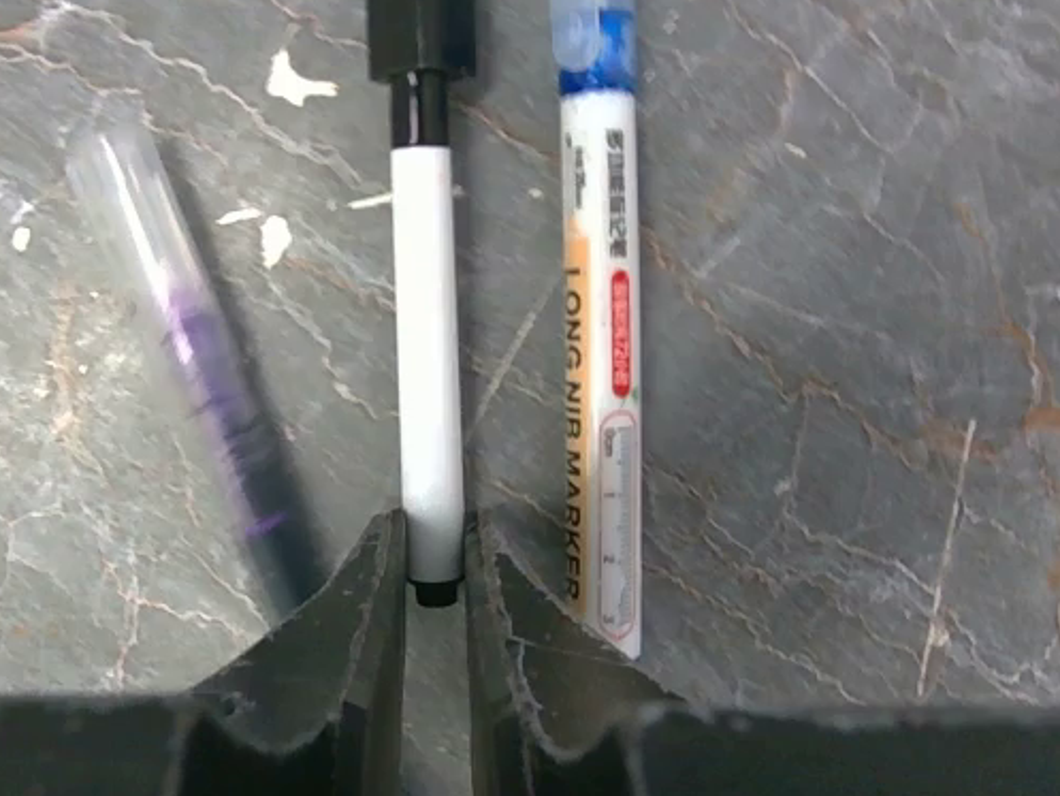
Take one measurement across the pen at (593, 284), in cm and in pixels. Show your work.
True size ≈ 1.1 cm
Opposite edges: (565, 285), (638, 283)
Size in pixels = √((638 − 565)² + (285 − 283)²) = 73 px
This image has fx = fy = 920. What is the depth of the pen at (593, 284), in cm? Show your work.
Depth = focal length × true size ÷ size in pixels = 920 × 1.1 ÷ 73 = 13.9 cm
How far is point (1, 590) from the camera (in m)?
0.158
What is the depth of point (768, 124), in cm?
14.4
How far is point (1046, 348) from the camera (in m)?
0.146
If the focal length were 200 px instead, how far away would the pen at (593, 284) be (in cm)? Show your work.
Depth = focal length × true size ÷ size in pixels = 200 × 1.1 ÷ 73 = 3.0 cm
